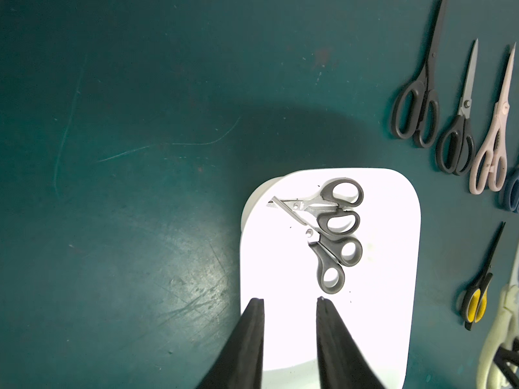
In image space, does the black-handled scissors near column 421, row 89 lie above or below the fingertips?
above
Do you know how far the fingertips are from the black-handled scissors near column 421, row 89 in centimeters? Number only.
26.5
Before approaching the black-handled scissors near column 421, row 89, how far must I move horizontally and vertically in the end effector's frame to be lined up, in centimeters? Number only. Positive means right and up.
14.8, 7.1
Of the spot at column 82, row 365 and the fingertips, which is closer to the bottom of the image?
the spot at column 82, row 365
